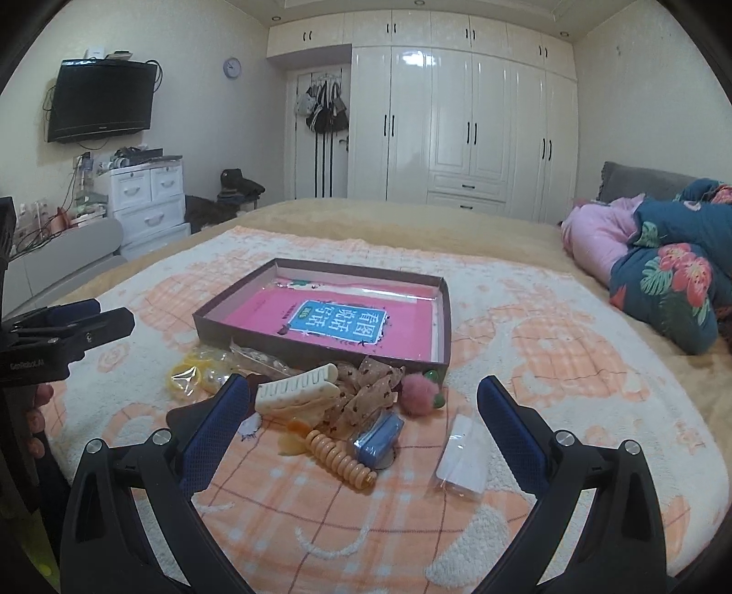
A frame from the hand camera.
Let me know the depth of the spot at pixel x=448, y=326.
It's about 13 in away.
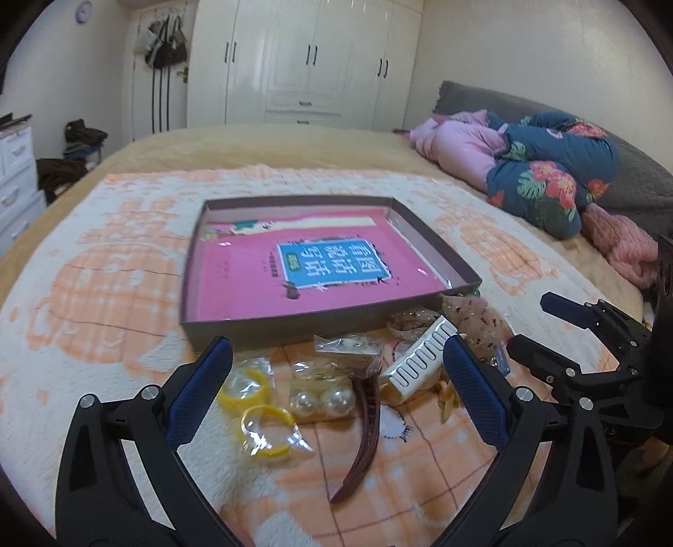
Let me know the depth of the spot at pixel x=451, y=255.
It's about 12 in away.
